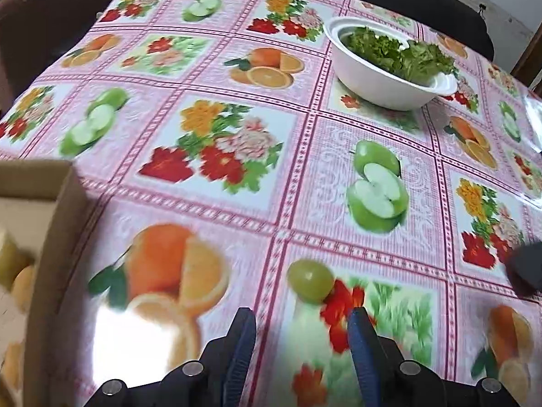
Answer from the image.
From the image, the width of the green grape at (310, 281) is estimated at 2.6 centimetres.
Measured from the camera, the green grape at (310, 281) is 14.9 centimetres away.
